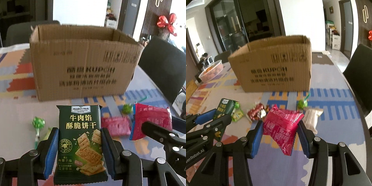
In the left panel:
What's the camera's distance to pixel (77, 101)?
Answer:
28.6 cm
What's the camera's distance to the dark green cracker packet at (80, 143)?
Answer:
10.6 cm
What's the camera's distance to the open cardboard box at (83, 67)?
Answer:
22.8 cm
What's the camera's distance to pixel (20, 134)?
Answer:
19.3 cm
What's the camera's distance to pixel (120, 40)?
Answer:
31.4 cm
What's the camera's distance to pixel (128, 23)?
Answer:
292.2 cm
